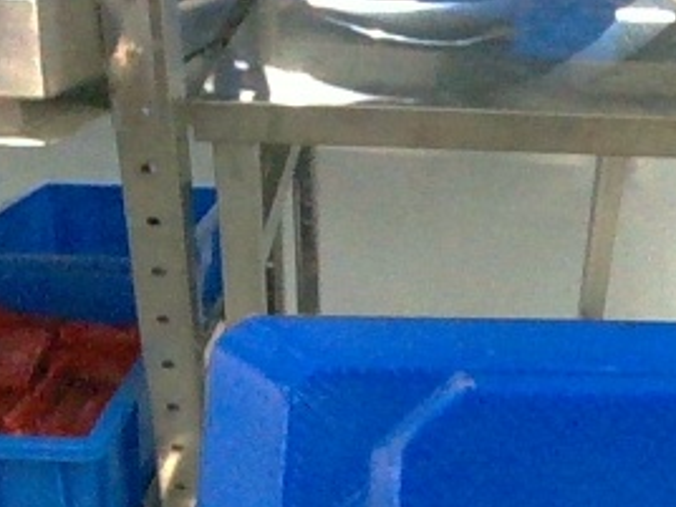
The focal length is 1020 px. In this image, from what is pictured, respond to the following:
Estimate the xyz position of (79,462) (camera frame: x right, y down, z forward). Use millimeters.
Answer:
(-232, 190, 929)

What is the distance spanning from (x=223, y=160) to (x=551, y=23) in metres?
0.479

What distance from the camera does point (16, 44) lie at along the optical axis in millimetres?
706

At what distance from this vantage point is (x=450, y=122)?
92.6cm

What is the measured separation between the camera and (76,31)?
0.775 m

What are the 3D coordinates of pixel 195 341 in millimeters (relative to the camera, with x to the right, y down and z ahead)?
(-131, 84, 963)

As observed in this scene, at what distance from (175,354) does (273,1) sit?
0.529 metres

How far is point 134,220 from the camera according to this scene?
903 millimetres

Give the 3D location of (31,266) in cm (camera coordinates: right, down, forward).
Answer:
(-39.5, 1.9, 136.4)

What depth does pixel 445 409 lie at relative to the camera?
0.064 meters

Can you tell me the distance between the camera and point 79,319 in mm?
1367

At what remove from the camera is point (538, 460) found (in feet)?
0.208

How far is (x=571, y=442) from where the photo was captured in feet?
0.209

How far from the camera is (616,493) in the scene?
63mm
